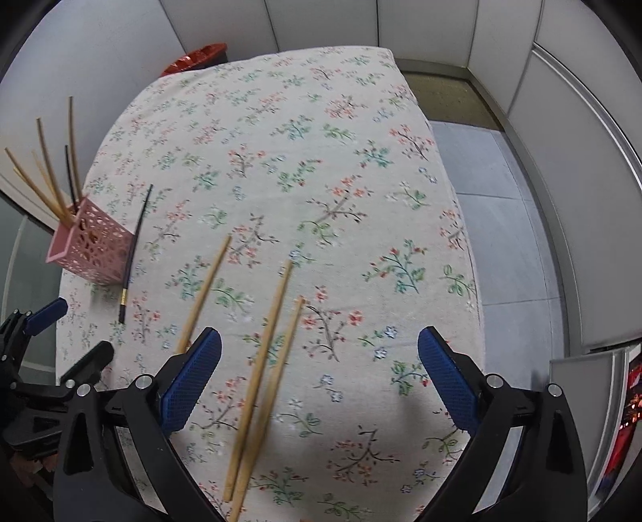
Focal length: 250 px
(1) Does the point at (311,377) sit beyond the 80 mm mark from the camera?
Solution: yes
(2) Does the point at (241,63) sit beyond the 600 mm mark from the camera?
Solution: no
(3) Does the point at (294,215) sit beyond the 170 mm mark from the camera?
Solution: yes
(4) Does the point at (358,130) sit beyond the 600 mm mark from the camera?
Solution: no
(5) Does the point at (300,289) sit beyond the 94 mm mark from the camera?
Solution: yes
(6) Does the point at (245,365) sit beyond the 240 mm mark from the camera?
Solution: no
